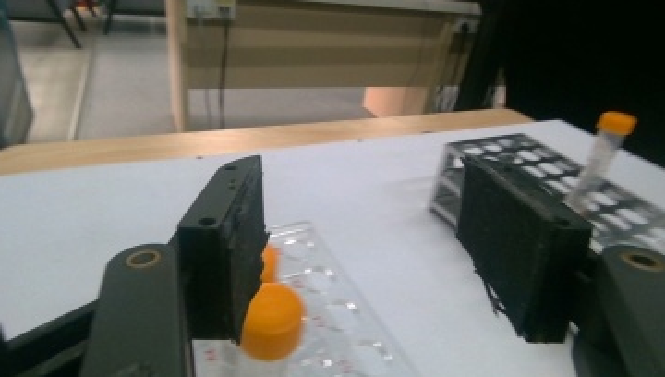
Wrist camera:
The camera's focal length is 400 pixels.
Depth estimate for the spot at 222,74, please.
=> 153.2 cm.
farther from camera: the spot at 429,263 or the spot at 104,145?
=> The spot at 104,145.
Along the viewing direction, how far away is the spot at 233,111?
=> 216.3 cm.
What's the camera depth reading for the spot at 612,145?
=> 31.4 cm.
